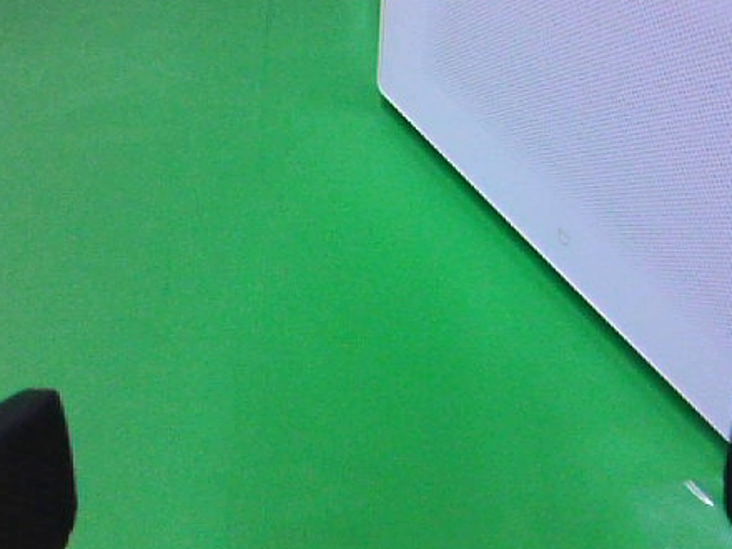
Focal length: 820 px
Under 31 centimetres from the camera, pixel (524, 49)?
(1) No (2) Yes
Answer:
(1) No
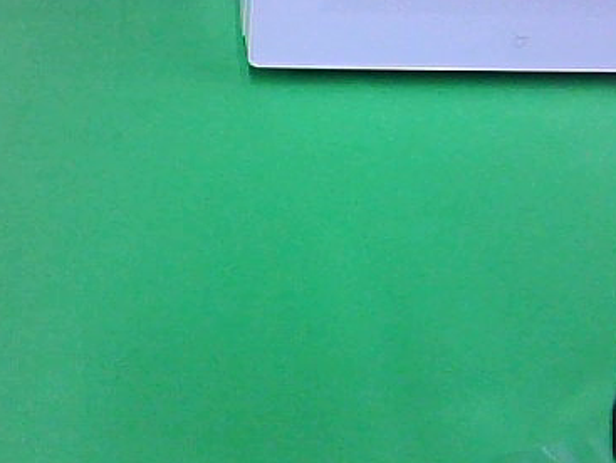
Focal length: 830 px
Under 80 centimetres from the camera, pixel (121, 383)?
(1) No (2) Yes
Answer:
(2) Yes
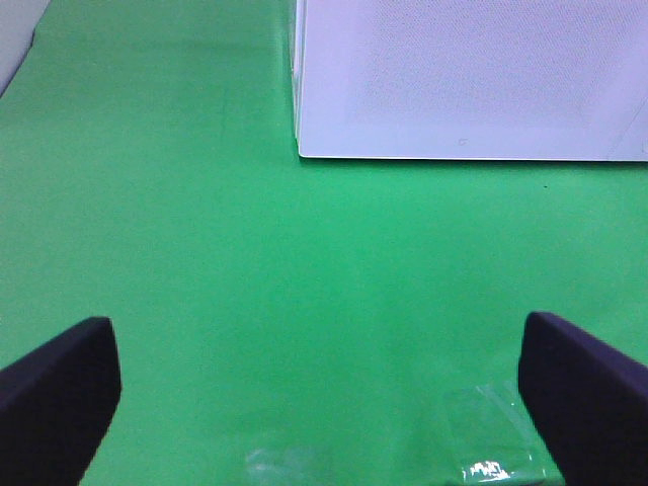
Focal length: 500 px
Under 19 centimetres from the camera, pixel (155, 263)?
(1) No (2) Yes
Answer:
(1) No
